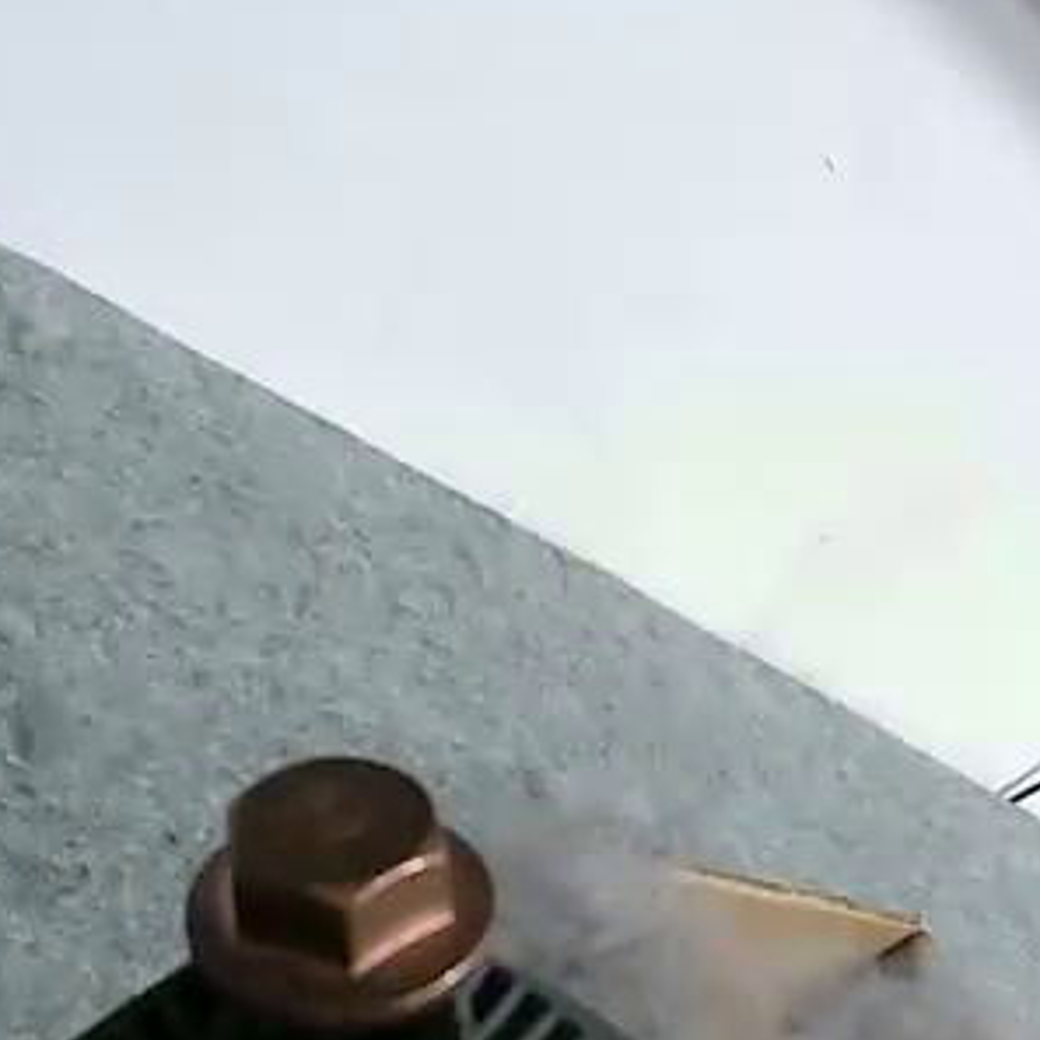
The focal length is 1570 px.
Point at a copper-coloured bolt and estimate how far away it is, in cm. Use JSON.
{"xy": [341, 915], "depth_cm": 10.6}
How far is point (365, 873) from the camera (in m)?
0.106
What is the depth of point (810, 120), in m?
0.459
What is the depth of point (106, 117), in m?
0.427
